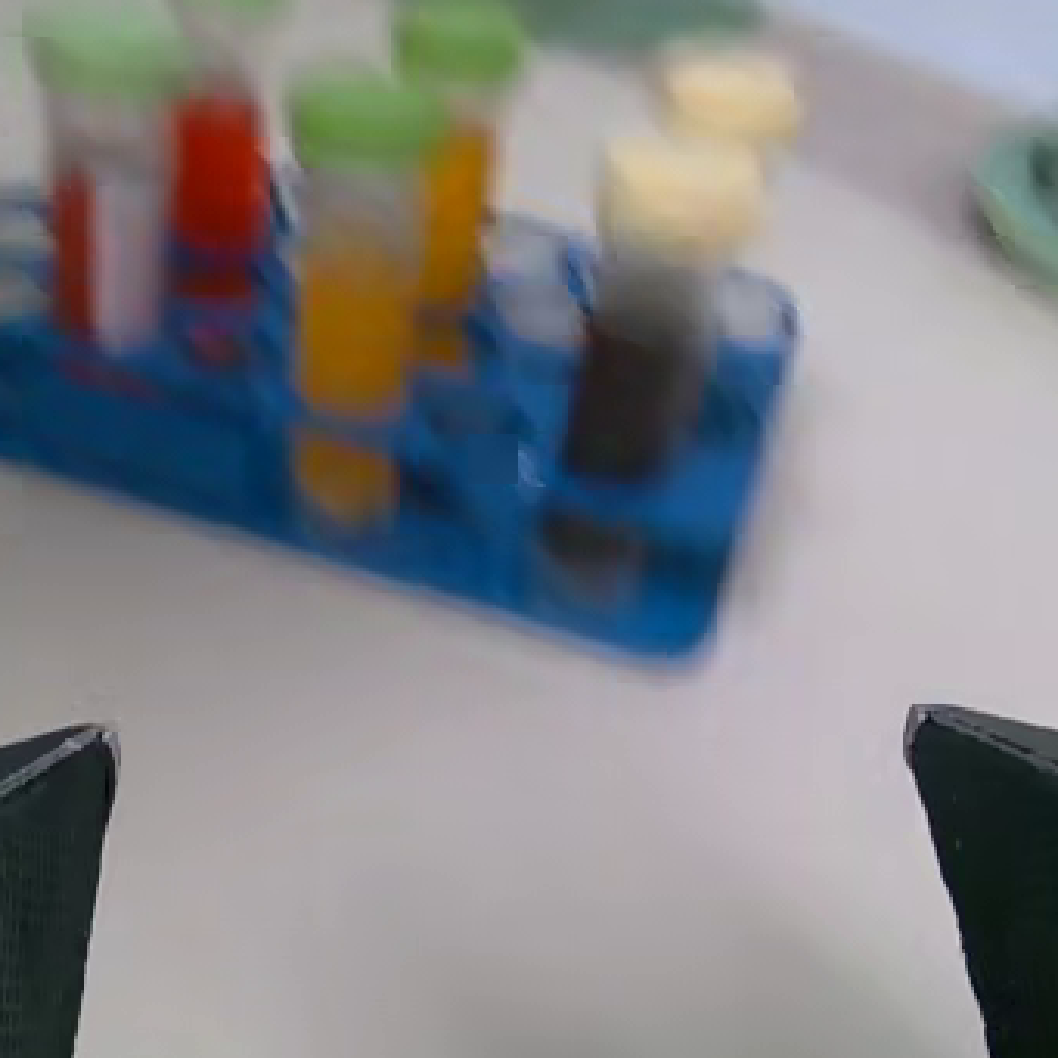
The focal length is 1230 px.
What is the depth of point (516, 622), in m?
0.328
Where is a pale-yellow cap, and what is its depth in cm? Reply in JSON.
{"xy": [677, 193], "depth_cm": 23.0}
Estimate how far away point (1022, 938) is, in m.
0.084
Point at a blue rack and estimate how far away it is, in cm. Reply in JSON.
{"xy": [476, 497], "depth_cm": 29.7}
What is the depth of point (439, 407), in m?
0.307
